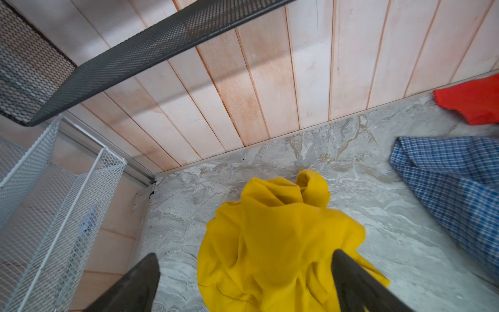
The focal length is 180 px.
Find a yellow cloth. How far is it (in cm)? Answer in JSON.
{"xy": [274, 235], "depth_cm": 17.4}
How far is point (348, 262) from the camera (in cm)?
8.1
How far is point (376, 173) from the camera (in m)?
0.28
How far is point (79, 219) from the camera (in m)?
0.24
